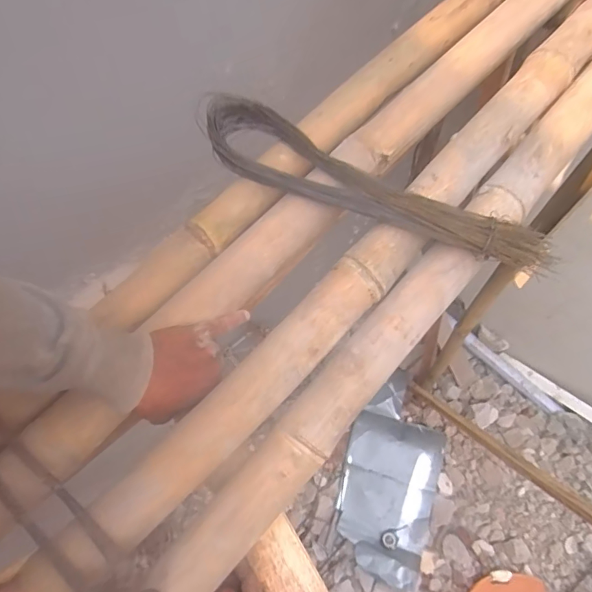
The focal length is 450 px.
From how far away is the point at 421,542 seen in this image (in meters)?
1.974

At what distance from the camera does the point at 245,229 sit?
20.94 inches

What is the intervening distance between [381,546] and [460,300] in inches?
44.91

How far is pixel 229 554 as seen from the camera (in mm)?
415

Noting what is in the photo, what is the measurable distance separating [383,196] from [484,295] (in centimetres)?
96.2

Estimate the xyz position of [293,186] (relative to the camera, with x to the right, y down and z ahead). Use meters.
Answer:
(-0.003, -0.124, 0.509)

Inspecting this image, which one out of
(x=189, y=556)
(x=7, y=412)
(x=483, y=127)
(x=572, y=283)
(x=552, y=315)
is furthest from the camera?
(x=552, y=315)

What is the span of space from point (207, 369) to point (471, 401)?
78.83 inches

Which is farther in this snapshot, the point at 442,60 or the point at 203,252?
the point at 442,60

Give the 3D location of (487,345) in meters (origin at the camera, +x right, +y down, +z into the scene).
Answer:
(0.966, 0.250, 2.275)

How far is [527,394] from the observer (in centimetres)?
220.2

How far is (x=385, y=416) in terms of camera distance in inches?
85.24

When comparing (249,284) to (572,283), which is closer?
(249,284)

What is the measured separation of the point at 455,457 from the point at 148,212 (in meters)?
1.848

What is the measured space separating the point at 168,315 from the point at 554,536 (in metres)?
2.094

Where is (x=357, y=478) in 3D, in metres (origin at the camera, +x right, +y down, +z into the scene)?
(0.289, 0.852, 2.106)

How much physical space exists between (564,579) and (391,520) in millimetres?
701

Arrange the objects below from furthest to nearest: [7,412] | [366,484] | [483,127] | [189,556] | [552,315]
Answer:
[366,484] → [552,315] → [483,127] → [7,412] → [189,556]

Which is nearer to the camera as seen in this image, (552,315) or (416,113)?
(416,113)

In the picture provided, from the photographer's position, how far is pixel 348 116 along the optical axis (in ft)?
1.847

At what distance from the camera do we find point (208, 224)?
0.521 m

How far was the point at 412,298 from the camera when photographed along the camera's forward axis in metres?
0.480

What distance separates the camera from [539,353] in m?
2.061
